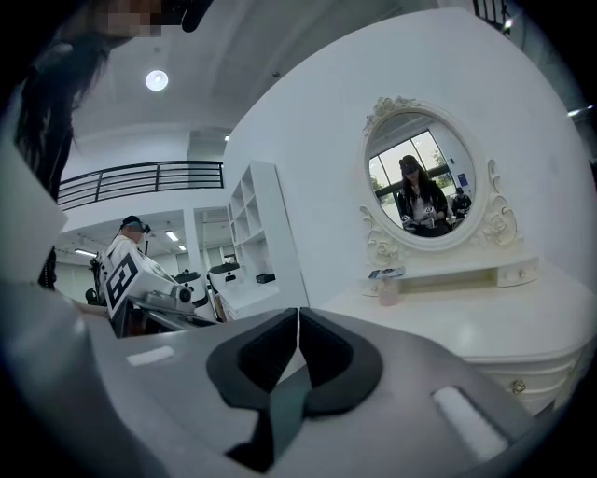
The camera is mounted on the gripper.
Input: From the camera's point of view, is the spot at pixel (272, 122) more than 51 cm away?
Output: Yes.
